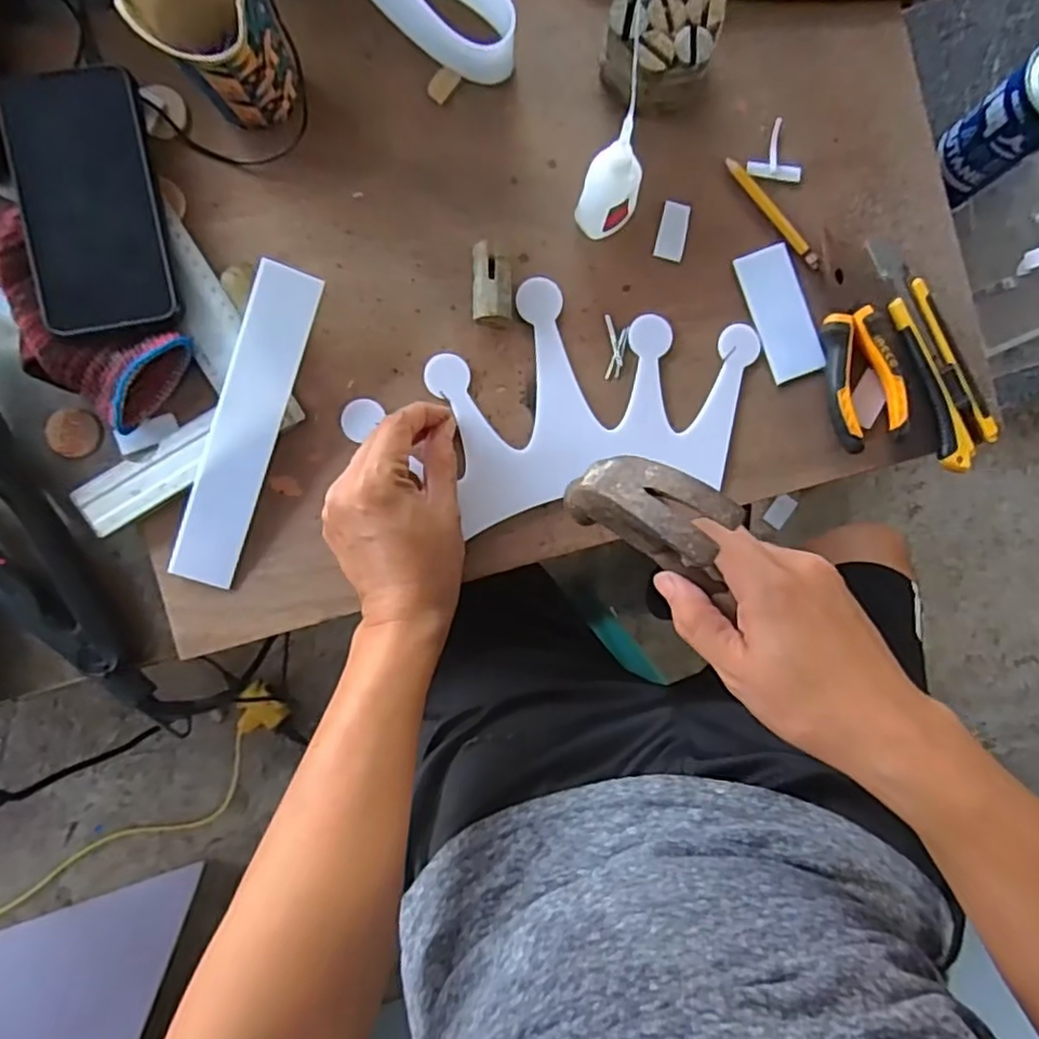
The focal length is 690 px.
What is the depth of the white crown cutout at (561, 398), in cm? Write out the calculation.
Edges: (424, 367), (754, 364)
Physical size across the view: about 22.8 cm
Apparent size = sqrt((754 - 424)^2 + (367 - 364)^2) = 330 px
Distance = focal length * physical size / apparent size = 690 * 22.8 / 330 = 47.7 cm
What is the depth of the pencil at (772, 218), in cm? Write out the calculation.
Edges: (726, 158), (819, 270)
Physical size across the view: about 10.2 cm
Apparent size = sqrt((819 - 726)^2 + (270 - 158)^2) = 146 px
Distance = focal length * physical size / apparent size = 690 * 10.2 / 146 = 48.2 cm
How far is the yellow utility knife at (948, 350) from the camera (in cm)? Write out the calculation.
Edges: (915, 276), (993, 443)
Physical size across the view: about 12.9 cm
Apparent size = sqrt((993 - 915)^2 + (443 - 276)^2) = 184 px
Distance = focal length * physical size / apparent size = 690 * 12.9 / 184 = 48.4 cm
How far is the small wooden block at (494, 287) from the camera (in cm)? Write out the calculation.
Edges: (486, 241), (486, 323)
Physical size across the view: about 5.5 cm
Apparent size = 323 - 241 = 82 px
Distance = focal length * physical size / apparent size = 690 * 5.5 / 82 = 46.3 cm
